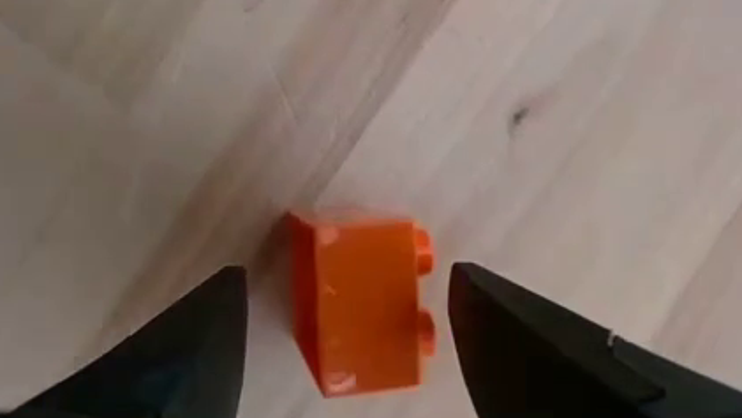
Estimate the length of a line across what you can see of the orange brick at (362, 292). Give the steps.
Actual size: about 3.3 cm
Edges: (359, 219), (368, 394)
Apparent size = sqrt((368 - 359)^2 + (394 - 219)^2) = 175 px
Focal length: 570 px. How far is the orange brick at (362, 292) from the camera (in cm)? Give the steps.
Depth = focal length * actual size / apparent size = 570 * 3.3 / 175 = 10.7 cm
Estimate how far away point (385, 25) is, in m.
0.133
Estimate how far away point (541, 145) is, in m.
0.139
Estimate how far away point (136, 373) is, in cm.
6.5
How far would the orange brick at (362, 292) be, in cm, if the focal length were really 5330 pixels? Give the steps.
Depth = focal length * actual size / apparent size = 5330 * 3.3 / 175 = 100.5 cm
